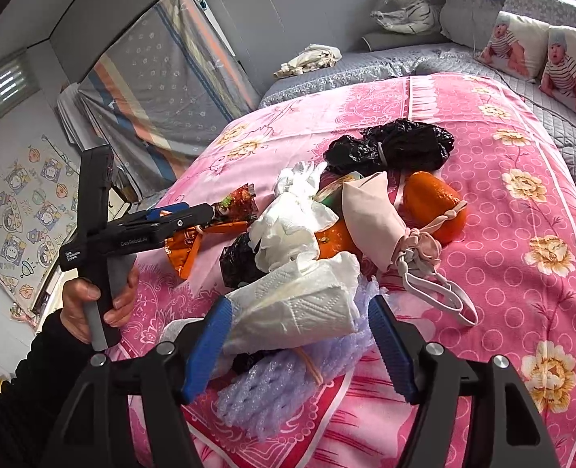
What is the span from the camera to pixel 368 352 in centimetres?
14.3

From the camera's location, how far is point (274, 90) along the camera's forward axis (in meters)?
1.399

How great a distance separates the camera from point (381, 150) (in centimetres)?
24.6

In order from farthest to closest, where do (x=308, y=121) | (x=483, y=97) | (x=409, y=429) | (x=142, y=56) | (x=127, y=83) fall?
(x=127, y=83) > (x=142, y=56) > (x=308, y=121) > (x=483, y=97) > (x=409, y=429)

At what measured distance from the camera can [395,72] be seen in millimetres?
1057

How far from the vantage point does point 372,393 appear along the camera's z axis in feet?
0.402

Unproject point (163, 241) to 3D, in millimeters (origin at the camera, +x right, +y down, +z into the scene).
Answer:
(-103, 6, 189)

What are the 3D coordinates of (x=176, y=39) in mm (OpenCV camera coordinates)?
(-885, -1490, 1337)

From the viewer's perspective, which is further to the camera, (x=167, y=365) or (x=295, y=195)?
(x=295, y=195)

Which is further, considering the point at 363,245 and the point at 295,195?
the point at 295,195

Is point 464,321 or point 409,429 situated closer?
point 409,429

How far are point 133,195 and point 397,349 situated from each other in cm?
314.8

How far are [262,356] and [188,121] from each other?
7.224ft

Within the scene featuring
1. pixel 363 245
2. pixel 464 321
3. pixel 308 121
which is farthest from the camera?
pixel 308 121

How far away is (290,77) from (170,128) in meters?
1.145

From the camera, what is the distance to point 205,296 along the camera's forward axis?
24.3 centimetres

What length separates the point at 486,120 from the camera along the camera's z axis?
22.2 centimetres

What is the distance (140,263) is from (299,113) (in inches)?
16.63

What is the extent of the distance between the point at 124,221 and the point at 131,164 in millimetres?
2620

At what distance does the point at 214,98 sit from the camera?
1.720m

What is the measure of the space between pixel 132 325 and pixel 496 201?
0.425 metres

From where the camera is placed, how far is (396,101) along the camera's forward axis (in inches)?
13.98

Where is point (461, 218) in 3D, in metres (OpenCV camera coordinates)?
(0.129, -0.012, 0.153)
